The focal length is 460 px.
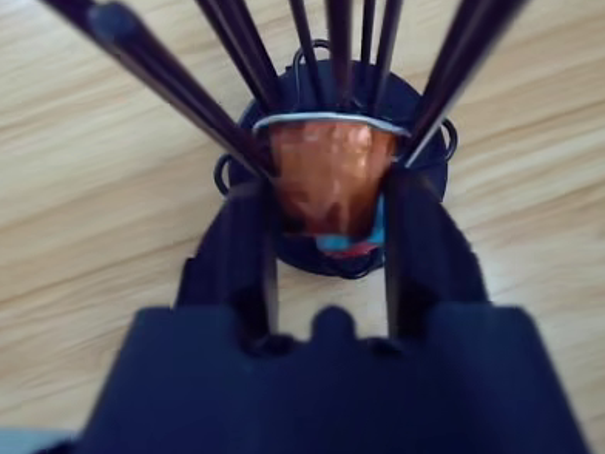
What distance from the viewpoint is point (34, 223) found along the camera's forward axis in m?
0.252

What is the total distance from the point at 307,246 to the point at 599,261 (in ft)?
0.470

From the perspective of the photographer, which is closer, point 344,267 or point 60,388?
point 344,267

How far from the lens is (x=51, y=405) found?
0.245 m

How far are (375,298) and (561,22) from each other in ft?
0.565

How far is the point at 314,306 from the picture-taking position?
0.765 ft

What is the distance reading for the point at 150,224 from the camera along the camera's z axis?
0.802ft

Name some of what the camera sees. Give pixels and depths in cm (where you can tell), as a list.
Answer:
- capsule rack (179, 71)
- copper coffee capsule (327, 184): 10.6 cm

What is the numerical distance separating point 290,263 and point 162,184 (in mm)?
80

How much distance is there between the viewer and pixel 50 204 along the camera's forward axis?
9.90 inches

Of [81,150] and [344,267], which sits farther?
[81,150]

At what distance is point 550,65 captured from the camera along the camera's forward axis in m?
0.224

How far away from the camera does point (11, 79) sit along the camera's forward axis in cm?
25.8

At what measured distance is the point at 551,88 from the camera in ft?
0.733

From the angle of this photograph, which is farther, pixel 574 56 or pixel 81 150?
pixel 81 150

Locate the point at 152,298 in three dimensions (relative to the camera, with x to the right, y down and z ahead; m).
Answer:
(-0.077, 0.037, 0.243)

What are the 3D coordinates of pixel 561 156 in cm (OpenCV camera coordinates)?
(13.0, -3.5, 22.2)

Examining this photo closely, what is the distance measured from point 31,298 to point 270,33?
18.8 cm
